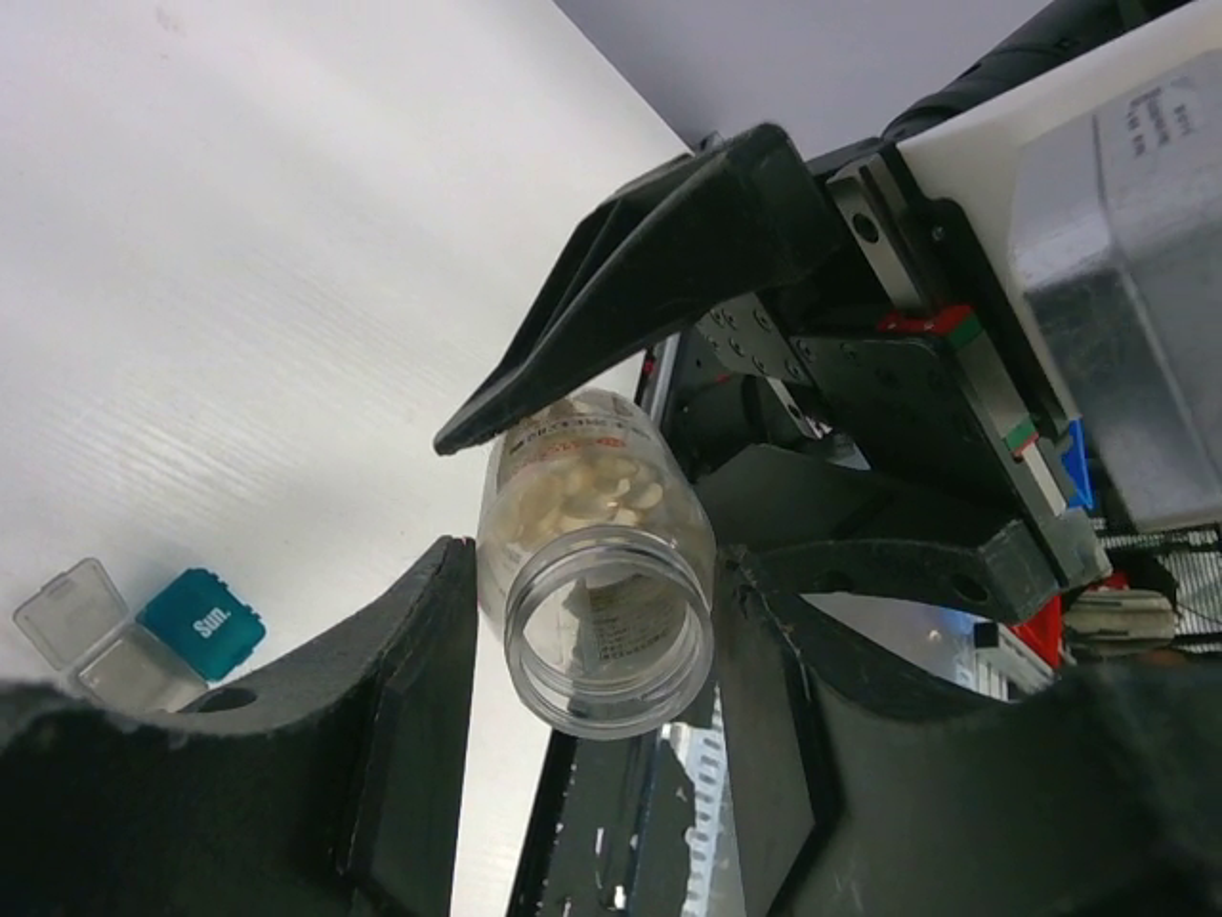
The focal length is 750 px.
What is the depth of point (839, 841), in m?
0.07
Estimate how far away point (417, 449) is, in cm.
39.2
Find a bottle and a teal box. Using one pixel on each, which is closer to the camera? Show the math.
Bottle: at (596, 533), depth ≈ 13.2 cm
Teal box: at (197, 616), depth ≈ 28.1 cm
Comparison: 13.2 < 28.1
Closer: bottle
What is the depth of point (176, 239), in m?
0.33
